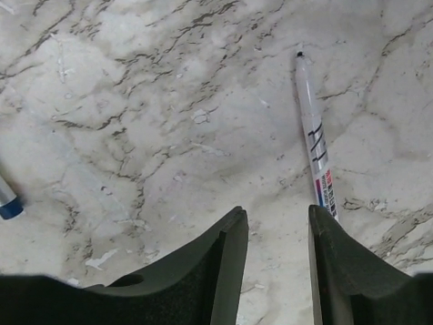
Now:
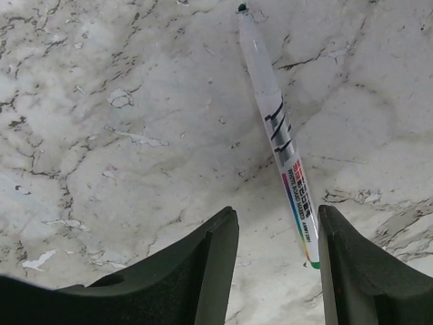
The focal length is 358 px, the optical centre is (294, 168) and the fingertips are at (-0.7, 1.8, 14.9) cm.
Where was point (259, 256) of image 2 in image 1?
[287, 259]
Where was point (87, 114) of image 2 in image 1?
[173, 127]
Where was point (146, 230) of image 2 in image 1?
[198, 231]
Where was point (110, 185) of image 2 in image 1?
[177, 188]
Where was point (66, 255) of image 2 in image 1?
[126, 254]
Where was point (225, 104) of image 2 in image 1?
[276, 124]
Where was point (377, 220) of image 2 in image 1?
[383, 227]
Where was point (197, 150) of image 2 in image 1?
[251, 160]
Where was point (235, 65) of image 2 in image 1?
[287, 94]
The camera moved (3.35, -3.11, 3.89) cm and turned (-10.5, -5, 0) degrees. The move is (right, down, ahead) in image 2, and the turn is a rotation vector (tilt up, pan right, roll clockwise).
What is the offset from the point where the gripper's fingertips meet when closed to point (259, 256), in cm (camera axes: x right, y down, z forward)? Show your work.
Same point in image 1: (287, 259)
Lens distortion: small
With the camera's turn undone = (287, 259) rotated by (10.5, 5, 0) degrees = (318, 192)
Shift in y = 192 - 256 = -64 px
Pixels from centre = 192 - 168 = 24 px
Depth = (focal length * move down - pixels from centre * move ahead) / shift = (358 * (-3.11) - 24 * 3.89) / (-64) = (-1113.38 - 93.36) / (-64) = -1206.74 / (-64) = 18.9 cm
Right of the camera = (x - centre x) * depth / focal length = (259 - 294) * 18.9 / 358 = -1.8 cm
Down from the camera = (y - centre y) * depth / focal length = (256 - 168) * 18.9 / 358 = 4.6 cm
Offset = (right, down, depth) - fingertips = (-1.8, 4.6, 18.9) - (-0.7, 1.8, 14.9) = (-1.1, 2.8, 4.0) cm
Would closing now pinch that exact spot? no
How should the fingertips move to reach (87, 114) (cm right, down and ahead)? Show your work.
Same point in image 1: (173, 127)
Lens distortion: small
With the camera's turn undone = (173, 127) rotated by (10.5, 5, 0) degrees = (203, 60)
Shift in x = 203 - 87 = 116 px
Pixels from centre = 203 - 294 = -91 px
Depth = (focal length * move right - pixels from centre * move ahead) / shift = (358 * 3.35 - (-91) * 3.89) / 116 = (1199.3 - (-353.99)) / 116 = 1553.29 / 116 = 13.4 cm
Right of the camera = (x - centre x) * depth / focal length = (87 - 294) * 13.4 / 358 = -7.7 cm
Down from the camera = (y - centre y) * depth / focal length = (114 - 168) * 13.4 / 358 = -2.0 cm
Offset = (right, down, depth) - fingertips = (-7.7, -2.0, 13.4) - (-0.7, 1.8, 14.9) = (-7.0, -3.8, -1.5) cm
Would closing now pinch that exact spot? no
